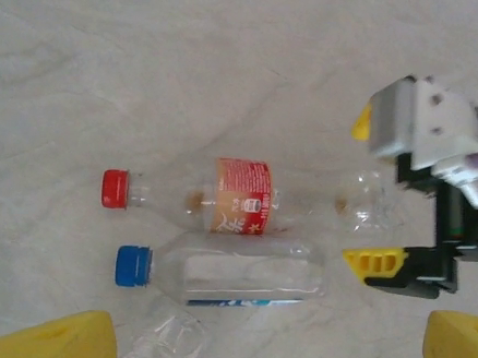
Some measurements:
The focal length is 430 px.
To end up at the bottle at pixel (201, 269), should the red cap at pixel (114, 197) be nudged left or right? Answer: right
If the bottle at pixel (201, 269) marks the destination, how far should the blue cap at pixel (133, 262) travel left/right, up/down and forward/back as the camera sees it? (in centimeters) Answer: 5.0 cm right, 0.5 cm down, 0.0 cm back
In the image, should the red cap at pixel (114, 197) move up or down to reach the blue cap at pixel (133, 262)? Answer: down
